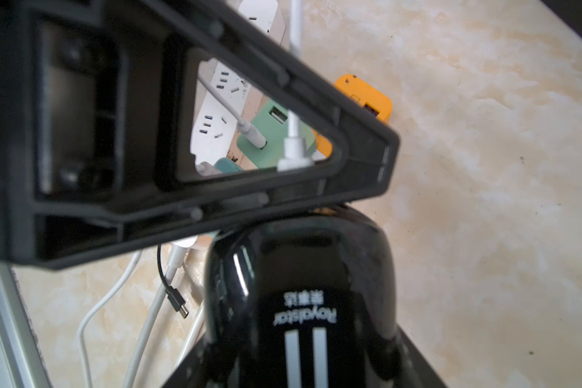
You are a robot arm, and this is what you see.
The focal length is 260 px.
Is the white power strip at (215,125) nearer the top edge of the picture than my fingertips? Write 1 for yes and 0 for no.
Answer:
1
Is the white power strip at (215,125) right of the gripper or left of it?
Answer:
left
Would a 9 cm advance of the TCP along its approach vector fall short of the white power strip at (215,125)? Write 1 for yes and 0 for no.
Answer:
1
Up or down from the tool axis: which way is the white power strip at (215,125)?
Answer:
up
